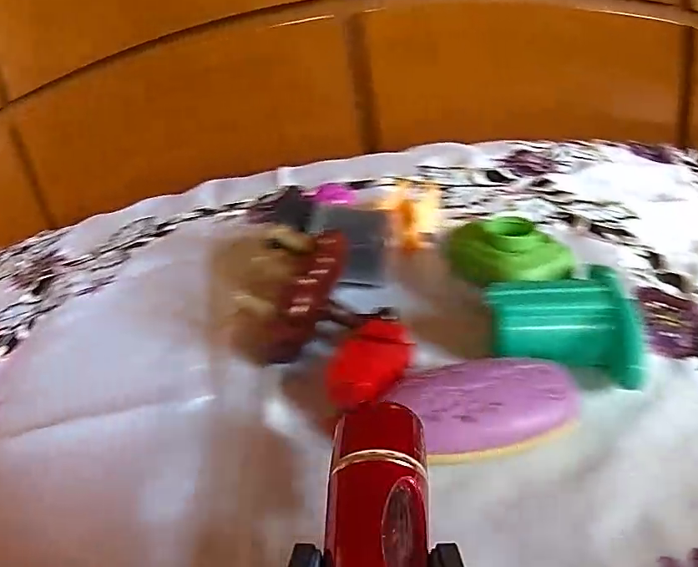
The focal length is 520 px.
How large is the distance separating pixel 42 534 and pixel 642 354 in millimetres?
246

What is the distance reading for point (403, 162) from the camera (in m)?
0.450

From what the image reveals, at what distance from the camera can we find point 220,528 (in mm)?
155

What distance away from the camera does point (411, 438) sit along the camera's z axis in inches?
5.01

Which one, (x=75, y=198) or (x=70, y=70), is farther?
(x=75, y=198)

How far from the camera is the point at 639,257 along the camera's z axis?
279 mm

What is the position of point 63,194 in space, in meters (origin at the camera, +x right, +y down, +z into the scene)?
(-0.331, -0.125, 0.536)

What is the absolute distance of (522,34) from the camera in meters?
0.481

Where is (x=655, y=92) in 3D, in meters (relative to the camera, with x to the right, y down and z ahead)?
(0.348, -0.253, 0.506)

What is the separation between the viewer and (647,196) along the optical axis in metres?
0.356

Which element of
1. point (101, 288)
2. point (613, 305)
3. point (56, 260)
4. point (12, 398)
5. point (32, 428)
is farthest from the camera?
point (56, 260)

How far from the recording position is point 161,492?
0.564ft

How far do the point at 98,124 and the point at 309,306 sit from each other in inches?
17.35

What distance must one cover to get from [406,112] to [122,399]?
0.418 m

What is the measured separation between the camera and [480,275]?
9.25 inches

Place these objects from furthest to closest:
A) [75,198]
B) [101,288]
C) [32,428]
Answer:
1. [75,198]
2. [101,288]
3. [32,428]

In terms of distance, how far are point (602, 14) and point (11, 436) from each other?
2.080 ft

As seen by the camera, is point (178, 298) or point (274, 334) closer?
point (274, 334)

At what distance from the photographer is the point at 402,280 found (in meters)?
0.283

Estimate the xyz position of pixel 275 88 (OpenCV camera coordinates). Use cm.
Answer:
(-7.5, -20.7, 50.6)

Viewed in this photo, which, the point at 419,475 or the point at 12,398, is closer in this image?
the point at 419,475

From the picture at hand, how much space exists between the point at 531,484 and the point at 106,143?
53.9 centimetres

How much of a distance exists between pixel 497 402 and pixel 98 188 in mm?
529
